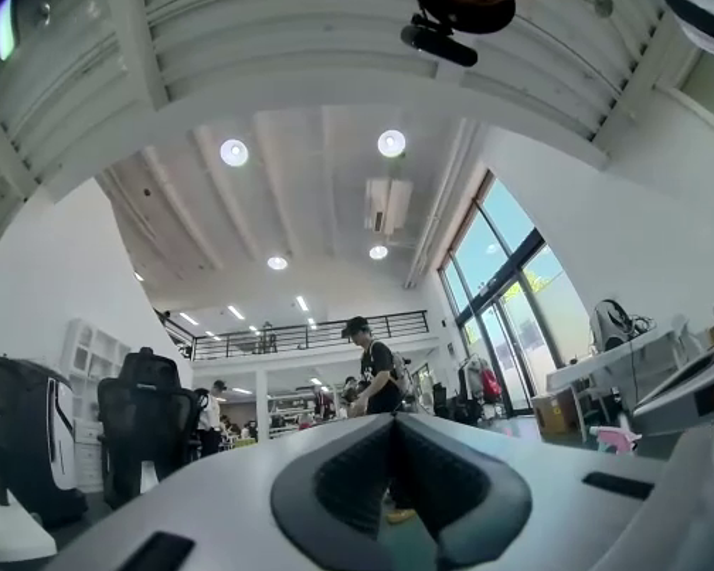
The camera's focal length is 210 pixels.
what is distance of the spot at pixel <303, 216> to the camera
Depth: 6.15 m.

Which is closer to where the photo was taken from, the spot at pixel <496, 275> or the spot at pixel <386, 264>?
The spot at pixel <496, 275>.

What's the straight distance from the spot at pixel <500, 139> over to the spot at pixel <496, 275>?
Somewhere around 2.48 m.

